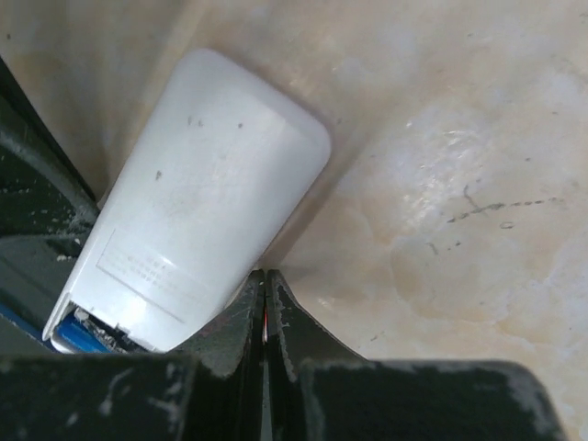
The estimated depth of the blue battery at x=84, y=337 from the camera is 15 cm.
The estimated depth of the spot at pixel x=18, y=205 from the camera is 11 cm.
The estimated depth of the spot at pixel x=488, y=257 from the camera is 14 cm.
The estimated depth of the spot at pixel x=567, y=421 from the camera is 15 cm.
The estimated depth of the spot at pixel x=52, y=129 from the camera is 14 cm.
The estimated depth of the spot at pixel x=335, y=294 from the camera is 15 cm.
The spot at pixel x=207, y=87 lies at roughly 12 cm from the camera.
